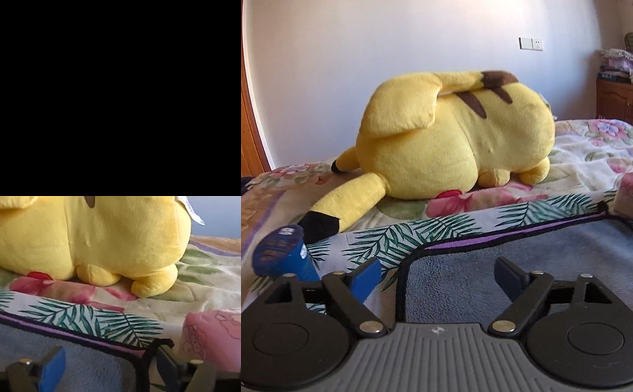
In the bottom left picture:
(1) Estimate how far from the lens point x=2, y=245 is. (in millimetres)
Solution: 389 mm
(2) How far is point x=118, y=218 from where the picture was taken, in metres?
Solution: 0.358 m
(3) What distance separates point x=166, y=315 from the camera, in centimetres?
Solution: 33.5 cm
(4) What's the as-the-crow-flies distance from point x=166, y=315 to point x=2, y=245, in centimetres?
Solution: 29.7 cm
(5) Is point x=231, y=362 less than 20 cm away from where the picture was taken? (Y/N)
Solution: Y
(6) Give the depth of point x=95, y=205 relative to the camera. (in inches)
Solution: 14.7 in
